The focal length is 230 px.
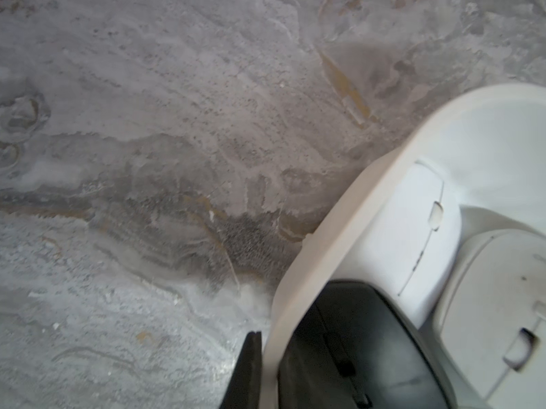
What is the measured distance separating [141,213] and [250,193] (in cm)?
6.5

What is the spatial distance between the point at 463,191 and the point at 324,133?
0.280 ft

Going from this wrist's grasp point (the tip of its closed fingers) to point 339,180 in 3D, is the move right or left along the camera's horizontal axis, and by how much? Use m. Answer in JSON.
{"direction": "right", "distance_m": 0.042}

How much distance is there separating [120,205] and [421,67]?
0.202 m

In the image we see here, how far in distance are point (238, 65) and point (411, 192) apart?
121 mm

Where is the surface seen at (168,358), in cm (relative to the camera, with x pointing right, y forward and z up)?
(-6.3, 13.6, -8.7)

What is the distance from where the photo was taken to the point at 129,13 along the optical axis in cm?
13.5

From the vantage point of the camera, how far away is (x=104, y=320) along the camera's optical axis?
0.435 feet

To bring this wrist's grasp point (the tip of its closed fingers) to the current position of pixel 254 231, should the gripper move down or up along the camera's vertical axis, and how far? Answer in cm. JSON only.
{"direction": "up", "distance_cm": 3.6}

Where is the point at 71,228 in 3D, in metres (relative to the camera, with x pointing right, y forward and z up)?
(-0.117, 0.132, -0.013)

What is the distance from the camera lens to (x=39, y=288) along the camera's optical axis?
130mm

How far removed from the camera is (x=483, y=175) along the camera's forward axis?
124 mm

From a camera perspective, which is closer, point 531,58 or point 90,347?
point 90,347

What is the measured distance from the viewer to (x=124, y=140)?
13.4 centimetres

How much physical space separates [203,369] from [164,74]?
16.7 cm

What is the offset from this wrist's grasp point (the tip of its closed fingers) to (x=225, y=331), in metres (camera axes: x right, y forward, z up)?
(-0.028, 0.044, -0.021)

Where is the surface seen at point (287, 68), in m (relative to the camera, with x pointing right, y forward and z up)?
(0.009, 0.142, 0.078)

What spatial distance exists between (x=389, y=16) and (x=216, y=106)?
0.397 ft

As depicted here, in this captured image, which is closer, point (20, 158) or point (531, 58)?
point (20, 158)

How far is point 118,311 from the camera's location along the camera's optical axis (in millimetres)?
133

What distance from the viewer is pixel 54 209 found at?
5.15 inches

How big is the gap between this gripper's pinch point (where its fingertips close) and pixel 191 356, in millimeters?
73

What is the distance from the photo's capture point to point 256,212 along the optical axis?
140 mm

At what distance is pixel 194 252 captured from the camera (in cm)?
13.7

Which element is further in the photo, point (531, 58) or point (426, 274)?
point (531, 58)
